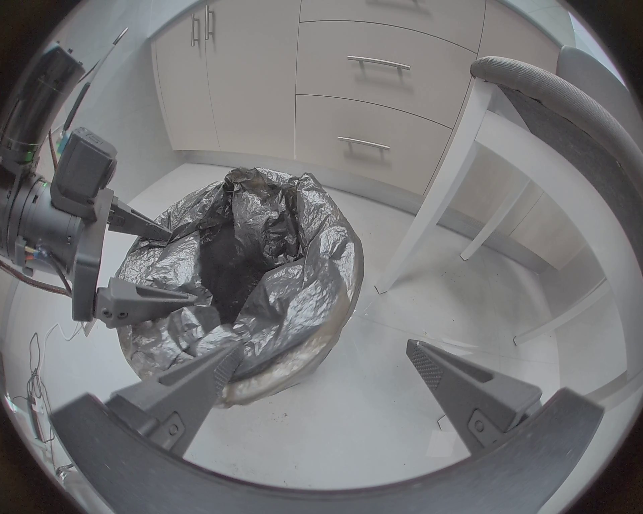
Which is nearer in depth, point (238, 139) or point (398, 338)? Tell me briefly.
Comparing how far point (238, 139) and point (398, 338) are from the camera, the nearer is point (398, 338).
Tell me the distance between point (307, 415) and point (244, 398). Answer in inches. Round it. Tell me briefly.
As the crow flies, point (307, 415) to point (244, 398) is 10 inches.
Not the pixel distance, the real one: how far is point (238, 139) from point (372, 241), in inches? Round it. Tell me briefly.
The segment joining point (238, 139) and point (372, 241) has a length of 25 inches.
